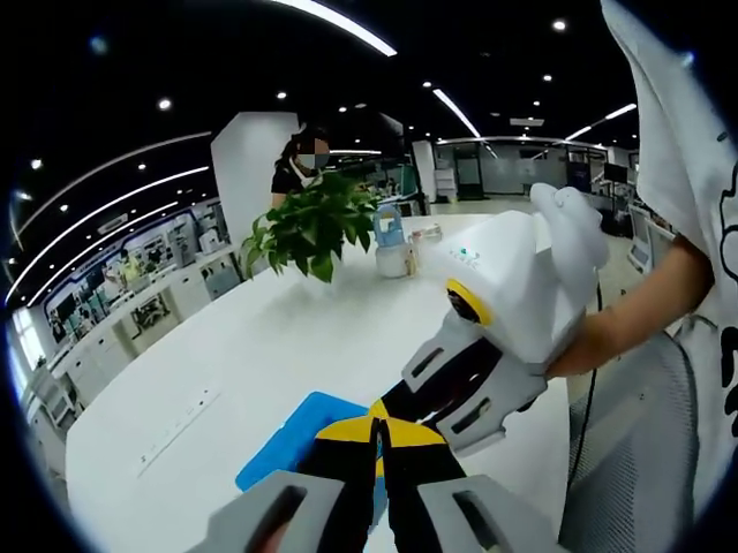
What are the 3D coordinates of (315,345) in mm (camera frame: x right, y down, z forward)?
(-138, 101, 485)

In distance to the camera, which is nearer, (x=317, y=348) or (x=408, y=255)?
(x=317, y=348)

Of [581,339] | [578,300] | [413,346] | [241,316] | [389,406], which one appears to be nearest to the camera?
[578,300]

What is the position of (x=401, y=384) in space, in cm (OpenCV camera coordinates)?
(1.4, 6.0, 15.8)

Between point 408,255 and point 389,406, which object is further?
point 408,255

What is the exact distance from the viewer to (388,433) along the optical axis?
92mm

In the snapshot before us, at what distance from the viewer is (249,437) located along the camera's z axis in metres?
0.287

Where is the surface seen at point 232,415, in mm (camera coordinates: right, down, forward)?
(-259, 206, 326)

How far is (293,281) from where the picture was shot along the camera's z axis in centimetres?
85.5

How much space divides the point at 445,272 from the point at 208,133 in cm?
406.5

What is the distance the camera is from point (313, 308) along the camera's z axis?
2.087ft

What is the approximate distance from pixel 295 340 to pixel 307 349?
54 millimetres

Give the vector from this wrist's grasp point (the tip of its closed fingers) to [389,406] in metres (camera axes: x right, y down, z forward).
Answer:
(0.001, 0.016, 0.038)

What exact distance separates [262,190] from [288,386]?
294.0 centimetres

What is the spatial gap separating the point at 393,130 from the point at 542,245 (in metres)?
2.095

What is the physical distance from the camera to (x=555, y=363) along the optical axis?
111mm

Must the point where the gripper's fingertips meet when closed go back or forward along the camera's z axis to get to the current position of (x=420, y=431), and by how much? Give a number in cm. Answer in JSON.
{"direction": "back", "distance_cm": 2.4}

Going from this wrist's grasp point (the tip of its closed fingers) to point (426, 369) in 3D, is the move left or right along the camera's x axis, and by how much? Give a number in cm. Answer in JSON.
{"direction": "right", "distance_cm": 2.5}

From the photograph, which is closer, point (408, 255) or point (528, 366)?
point (528, 366)

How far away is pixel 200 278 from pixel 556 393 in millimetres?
2813

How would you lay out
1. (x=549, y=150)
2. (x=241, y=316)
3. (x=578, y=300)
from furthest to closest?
(x=549, y=150) → (x=241, y=316) → (x=578, y=300)

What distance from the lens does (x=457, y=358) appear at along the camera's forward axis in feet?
0.463

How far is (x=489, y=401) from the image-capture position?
0.380 ft

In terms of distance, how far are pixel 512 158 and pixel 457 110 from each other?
202.4 centimetres

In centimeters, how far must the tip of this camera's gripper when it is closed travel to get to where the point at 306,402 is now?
20.8

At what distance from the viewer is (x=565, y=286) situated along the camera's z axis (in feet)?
0.264

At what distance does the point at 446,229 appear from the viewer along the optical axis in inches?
45.24
